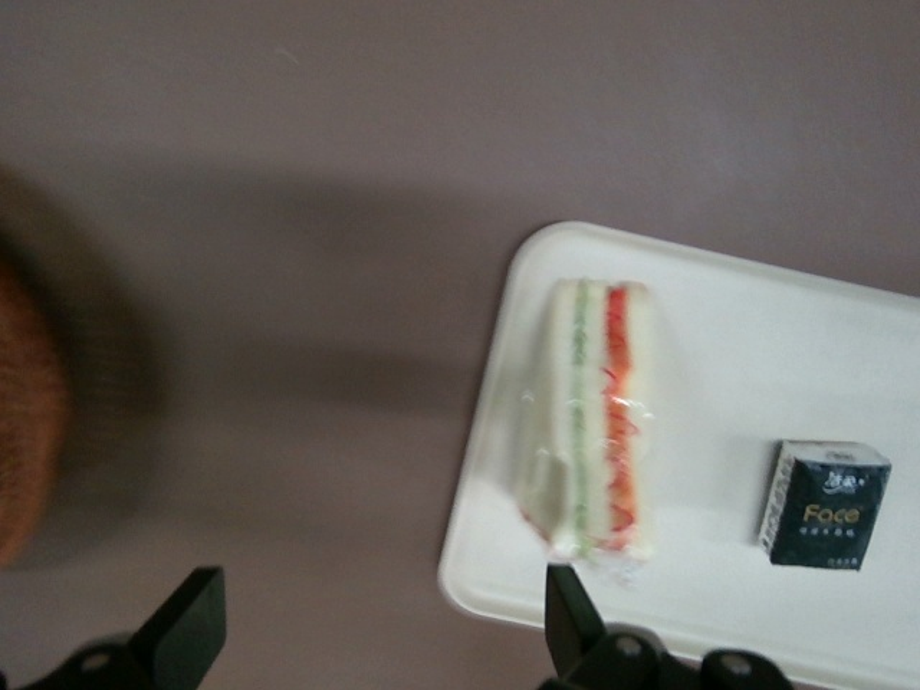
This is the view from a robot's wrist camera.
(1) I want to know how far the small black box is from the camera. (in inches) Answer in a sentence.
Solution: I'd say 12.2 in.
